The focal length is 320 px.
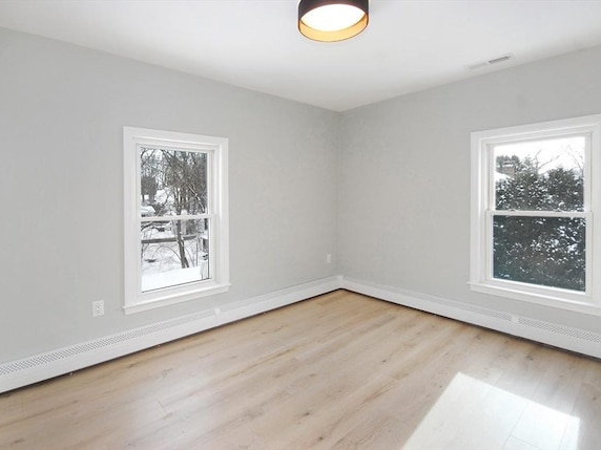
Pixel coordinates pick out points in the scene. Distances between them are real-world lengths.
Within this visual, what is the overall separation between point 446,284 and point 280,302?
1951 millimetres

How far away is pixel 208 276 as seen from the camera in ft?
11.5

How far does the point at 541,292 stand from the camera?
3.04m

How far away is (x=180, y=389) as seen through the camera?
2.31 metres

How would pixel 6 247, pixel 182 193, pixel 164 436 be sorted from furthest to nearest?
1. pixel 182 193
2. pixel 6 247
3. pixel 164 436

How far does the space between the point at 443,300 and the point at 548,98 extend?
222cm

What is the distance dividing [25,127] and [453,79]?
12.6 feet

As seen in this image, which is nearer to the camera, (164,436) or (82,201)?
(164,436)

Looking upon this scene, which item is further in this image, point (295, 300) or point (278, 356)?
point (295, 300)

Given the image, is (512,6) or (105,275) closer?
(512,6)

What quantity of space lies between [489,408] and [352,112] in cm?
371

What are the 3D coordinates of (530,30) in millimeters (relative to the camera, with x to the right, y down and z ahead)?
(1709, -1447, 2430)

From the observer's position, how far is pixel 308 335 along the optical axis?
324cm

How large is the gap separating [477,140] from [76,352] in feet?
13.6

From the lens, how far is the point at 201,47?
2645mm

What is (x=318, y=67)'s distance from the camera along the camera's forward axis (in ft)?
10.1

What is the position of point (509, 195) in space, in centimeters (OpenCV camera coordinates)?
(210, -30, 329)

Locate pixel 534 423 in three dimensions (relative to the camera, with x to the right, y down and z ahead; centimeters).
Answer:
(141, 120, 197)

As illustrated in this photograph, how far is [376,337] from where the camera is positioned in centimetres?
318

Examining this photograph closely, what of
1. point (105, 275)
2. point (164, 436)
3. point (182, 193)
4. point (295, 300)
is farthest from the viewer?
point (295, 300)

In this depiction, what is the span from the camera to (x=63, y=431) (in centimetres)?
189

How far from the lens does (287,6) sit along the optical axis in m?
2.11

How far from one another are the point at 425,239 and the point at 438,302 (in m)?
0.73
